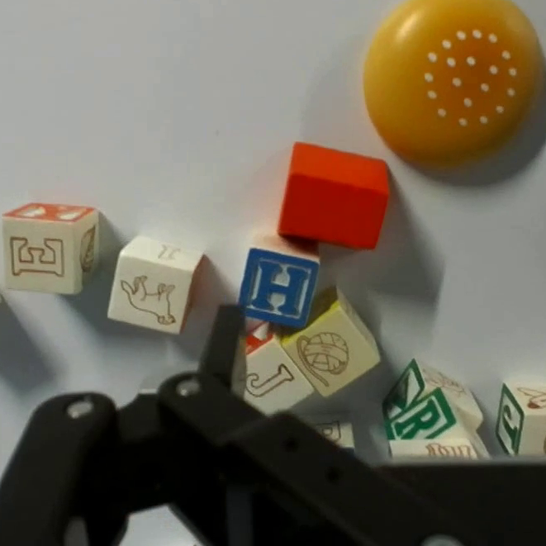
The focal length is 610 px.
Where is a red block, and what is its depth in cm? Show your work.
Location: (334, 204)
Endpoints: (286, 187), (386, 207)
Size in the image = √((386 − 286)² + (207 − 187)²) = 102 px
Actual size ≈ 3.9 cm
Depth = focal length × actual size / size in the image = 610 × 3.9 / 102 = 23.3 cm
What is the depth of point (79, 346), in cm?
28.4
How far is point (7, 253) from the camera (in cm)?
24.0
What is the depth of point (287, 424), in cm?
9.7
